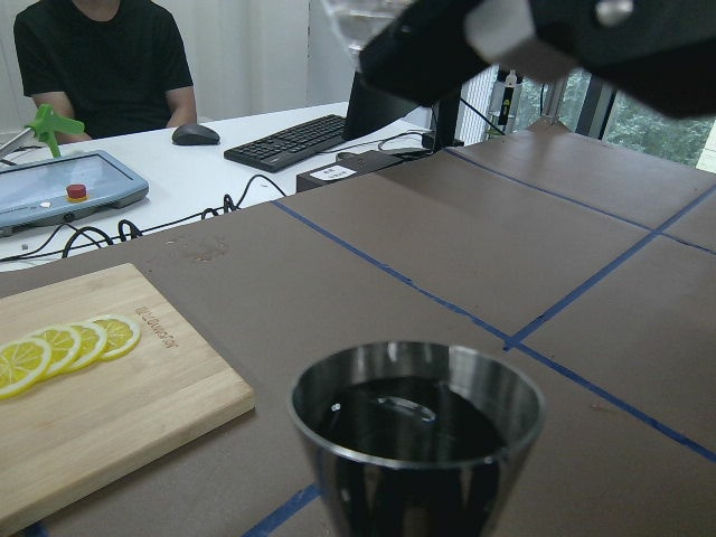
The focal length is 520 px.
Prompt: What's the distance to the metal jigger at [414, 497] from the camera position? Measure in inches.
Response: Looks like 3.4 in.

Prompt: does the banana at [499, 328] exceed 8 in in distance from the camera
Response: The camera can't see the banana from here.

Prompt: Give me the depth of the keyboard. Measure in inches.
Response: Somewhere near 49.2 in.

